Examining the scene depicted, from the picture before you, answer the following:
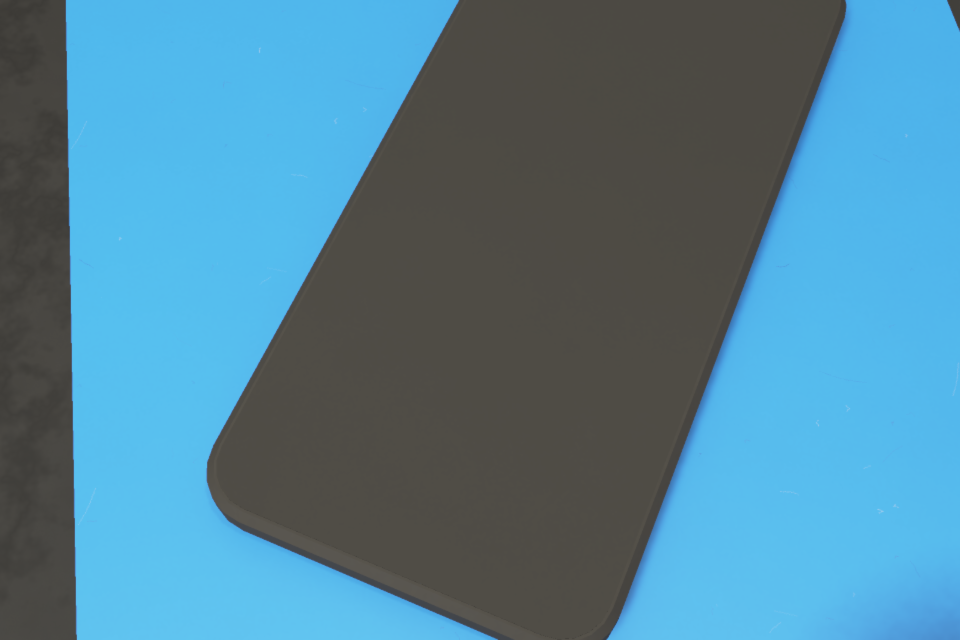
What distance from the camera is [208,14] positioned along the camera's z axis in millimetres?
269

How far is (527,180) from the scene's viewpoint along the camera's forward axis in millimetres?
242

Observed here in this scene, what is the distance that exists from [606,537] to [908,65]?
124 mm

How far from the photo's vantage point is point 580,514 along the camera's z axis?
21.2 cm

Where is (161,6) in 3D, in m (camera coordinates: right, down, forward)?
(-0.068, -0.067, 0.270)

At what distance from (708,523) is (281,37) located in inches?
5.23

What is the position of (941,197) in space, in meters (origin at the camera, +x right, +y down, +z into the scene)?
(0.091, -0.024, 0.250)

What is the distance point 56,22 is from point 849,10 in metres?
0.68

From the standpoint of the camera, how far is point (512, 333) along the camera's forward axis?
0.746 ft

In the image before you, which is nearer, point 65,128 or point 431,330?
point 431,330

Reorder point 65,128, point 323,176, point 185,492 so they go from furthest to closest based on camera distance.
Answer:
point 65,128 > point 323,176 > point 185,492

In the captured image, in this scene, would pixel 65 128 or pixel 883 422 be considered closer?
pixel 883 422

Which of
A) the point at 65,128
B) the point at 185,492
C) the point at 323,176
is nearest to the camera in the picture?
the point at 185,492

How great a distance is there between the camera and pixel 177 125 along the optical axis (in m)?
0.26

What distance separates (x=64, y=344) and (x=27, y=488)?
0.286 ft

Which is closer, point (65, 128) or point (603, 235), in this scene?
point (603, 235)

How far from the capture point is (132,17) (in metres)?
0.27

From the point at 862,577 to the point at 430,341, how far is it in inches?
3.33

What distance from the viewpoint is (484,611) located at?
8.08 inches

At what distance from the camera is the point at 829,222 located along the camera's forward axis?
248 millimetres

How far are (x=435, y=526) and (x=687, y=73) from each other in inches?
4.14

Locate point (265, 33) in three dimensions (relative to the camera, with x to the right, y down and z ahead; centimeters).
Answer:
(-4.5, -6.0, 26.7)

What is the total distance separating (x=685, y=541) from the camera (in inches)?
8.62
